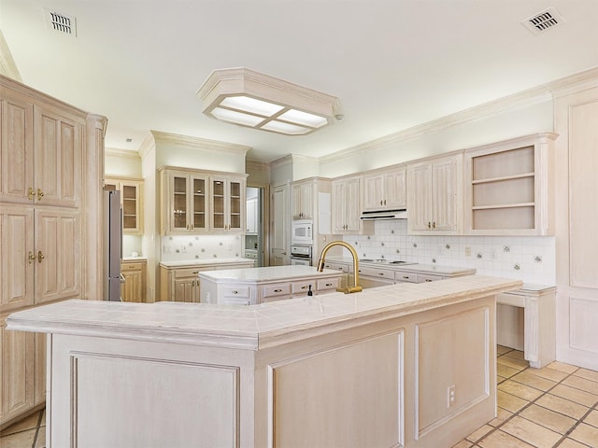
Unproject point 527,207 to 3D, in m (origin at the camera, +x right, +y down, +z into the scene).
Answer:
(2.50, -0.18, 3.56)

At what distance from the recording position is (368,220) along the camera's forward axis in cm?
551

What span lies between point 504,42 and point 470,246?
2370 millimetres

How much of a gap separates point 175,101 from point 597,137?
4.41 metres

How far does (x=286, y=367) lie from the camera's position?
1279 mm

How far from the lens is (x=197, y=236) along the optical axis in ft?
18.0

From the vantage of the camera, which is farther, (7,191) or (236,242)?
(236,242)

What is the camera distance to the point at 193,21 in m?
2.35

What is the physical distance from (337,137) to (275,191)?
2.23 meters

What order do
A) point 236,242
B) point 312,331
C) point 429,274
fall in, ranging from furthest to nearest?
1. point 236,242
2. point 429,274
3. point 312,331

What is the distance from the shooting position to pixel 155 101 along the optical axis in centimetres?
383

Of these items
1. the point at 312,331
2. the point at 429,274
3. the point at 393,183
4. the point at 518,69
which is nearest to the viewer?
the point at 312,331

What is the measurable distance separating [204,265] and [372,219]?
2.77m

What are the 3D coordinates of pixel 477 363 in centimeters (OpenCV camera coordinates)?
(115, 90, 209)

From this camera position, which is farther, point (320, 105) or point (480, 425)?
point (320, 105)

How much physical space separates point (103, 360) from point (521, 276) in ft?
13.2

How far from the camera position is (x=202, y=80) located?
3264 millimetres

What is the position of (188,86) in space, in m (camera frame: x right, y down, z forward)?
(-1.16, -1.45, 3.41)

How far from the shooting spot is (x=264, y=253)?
23.8ft

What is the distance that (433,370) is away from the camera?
1815 mm

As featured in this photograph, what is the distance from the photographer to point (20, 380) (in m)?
2.22

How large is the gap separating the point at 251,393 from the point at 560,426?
2347 mm

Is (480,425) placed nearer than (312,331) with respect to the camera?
No
